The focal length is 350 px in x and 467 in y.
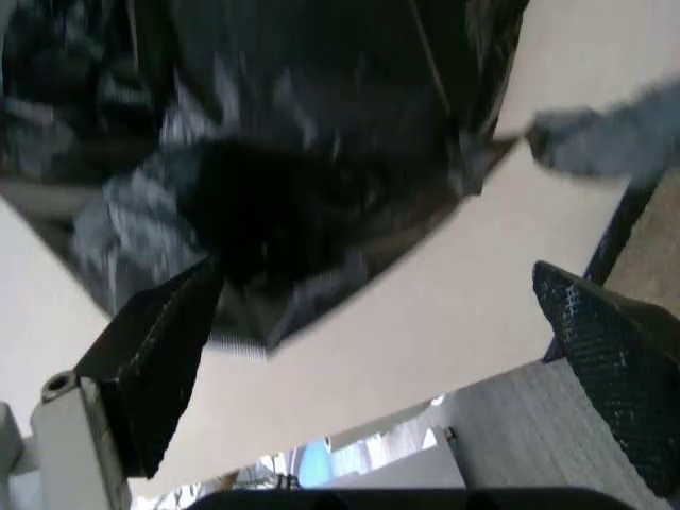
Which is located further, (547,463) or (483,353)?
(547,463)

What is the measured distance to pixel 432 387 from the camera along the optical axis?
2.168ft

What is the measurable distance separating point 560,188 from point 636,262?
8.69 inches

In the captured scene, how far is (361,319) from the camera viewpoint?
1.628ft

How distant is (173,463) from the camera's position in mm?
559

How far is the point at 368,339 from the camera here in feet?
1.724

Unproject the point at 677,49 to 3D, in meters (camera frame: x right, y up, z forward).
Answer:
(0.395, 0.181, 0.395)

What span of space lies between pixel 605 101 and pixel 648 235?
0.238 metres

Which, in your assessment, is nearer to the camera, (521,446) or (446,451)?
(521,446)

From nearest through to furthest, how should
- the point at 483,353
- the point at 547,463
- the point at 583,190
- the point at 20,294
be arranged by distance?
the point at 20,294 → the point at 583,190 → the point at 483,353 → the point at 547,463

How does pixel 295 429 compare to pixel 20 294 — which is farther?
pixel 295 429

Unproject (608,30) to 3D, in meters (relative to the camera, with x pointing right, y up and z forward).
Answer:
(0.286, 0.179, 0.356)

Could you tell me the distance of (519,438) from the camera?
3.078 feet

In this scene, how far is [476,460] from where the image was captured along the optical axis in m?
1.178

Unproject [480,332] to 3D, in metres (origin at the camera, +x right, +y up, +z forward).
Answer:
(0.255, -0.098, 0.604)

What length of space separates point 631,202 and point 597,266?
3.92 inches

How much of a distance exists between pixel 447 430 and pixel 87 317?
125.9 cm

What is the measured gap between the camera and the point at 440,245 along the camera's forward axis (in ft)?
1.505

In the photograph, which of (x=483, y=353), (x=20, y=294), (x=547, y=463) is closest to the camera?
(x=20, y=294)

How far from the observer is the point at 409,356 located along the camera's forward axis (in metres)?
0.581

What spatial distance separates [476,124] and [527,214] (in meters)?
0.224

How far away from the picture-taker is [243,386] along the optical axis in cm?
50.2

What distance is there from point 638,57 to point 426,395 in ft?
1.626
